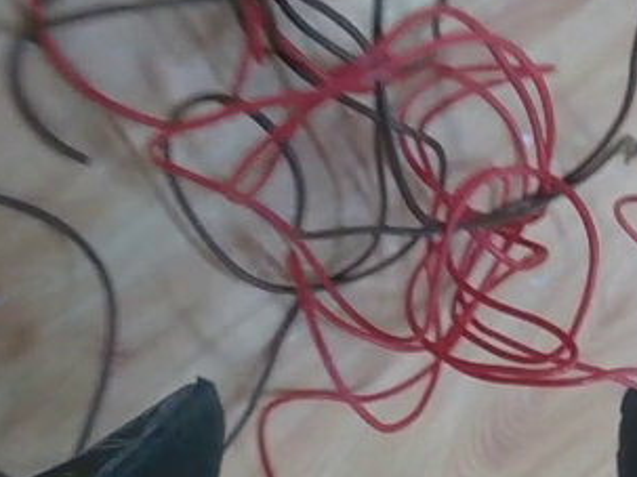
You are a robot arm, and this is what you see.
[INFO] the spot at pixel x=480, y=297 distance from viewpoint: 240 mm
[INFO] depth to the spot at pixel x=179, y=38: 192 mm
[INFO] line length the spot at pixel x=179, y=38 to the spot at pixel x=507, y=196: 95 mm
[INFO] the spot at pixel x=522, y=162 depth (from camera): 238 mm
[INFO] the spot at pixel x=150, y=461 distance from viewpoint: 109 mm
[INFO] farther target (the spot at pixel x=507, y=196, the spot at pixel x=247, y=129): The spot at pixel x=507, y=196
